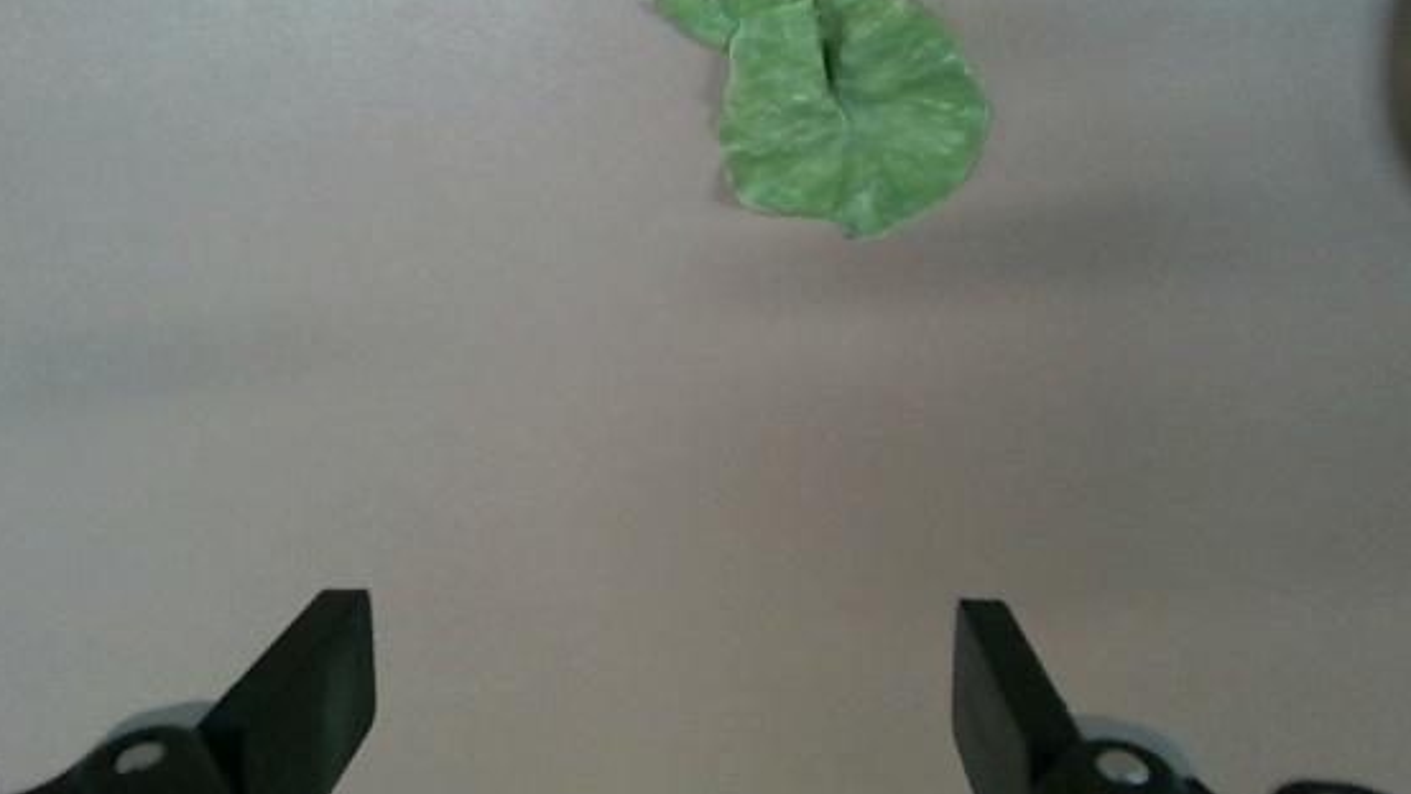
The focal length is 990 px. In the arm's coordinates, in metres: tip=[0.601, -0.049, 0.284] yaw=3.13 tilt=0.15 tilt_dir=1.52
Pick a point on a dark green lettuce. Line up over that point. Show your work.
Dark green lettuce: at (838, 103)
Where the gripper would land: (708, 263)
Gap right in the picture ≈ 0.056 m
Gap up in the picture ≈ 0.071 m
Picture right, in the arm's axes = (cos(yaw), sin(yaw)) = (cos(3.13), sin(3.13)) = (-1.000, 0.012)
Picture up, in the arm's axes = (-sin(yaw), cos(yaw)) = (-0.012, -1.000)
Move = gap right · picture right + gap up · picture up = 0.056 · (-1.000, 0.012) + 0.071 · (-0.012, -1.000) = (-0.057, -0.070) m
New position = tip + move = (0.601, -0.049) + (-0.057, -0.070) = (0.544, -0.119) m
Length of the move = √((-0.057)² + (-0.070)²) = 0.090 m
Lined up already (within 0.02 m)? 0.090 ≥ 0.02, so no
